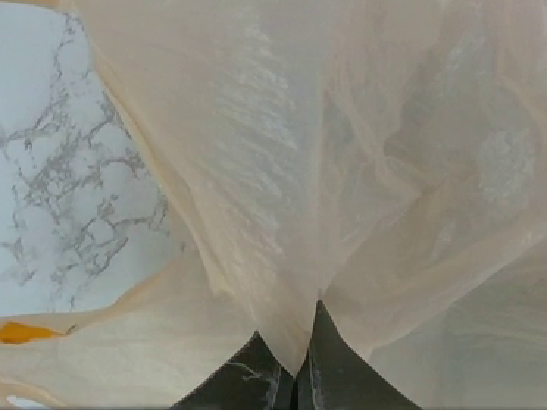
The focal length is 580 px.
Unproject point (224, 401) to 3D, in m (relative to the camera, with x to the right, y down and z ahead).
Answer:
(-0.007, 0.028, 0.081)

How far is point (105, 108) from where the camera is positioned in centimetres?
35.4

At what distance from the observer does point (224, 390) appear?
0.09m

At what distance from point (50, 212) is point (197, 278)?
10.7 cm

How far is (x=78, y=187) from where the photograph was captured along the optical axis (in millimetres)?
358

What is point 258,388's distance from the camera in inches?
3.35

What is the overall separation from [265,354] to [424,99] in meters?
0.22

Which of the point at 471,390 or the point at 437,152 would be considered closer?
the point at 437,152

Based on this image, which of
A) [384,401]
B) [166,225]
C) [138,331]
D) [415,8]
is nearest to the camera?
[384,401]

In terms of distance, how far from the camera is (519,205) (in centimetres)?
29.7

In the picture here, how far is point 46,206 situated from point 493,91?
27.1cm

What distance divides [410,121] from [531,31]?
82 millimetres

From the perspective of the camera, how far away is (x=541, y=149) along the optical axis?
29.9 centimetres

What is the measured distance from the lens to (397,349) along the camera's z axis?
0.32 meters

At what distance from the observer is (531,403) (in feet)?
1.04

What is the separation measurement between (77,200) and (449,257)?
0.732ft

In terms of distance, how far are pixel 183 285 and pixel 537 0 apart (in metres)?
0.25

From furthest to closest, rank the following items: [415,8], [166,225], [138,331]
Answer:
1. [166,225]
2. [138,331]
3. [415,8]

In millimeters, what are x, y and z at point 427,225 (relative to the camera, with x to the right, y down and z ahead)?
(78, 11, 288)

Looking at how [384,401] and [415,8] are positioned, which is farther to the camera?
[415,8]

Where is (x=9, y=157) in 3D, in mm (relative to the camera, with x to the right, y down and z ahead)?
(-164, -29, 367)

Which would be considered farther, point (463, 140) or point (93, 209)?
point (93, 209)

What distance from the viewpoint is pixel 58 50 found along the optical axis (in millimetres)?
359
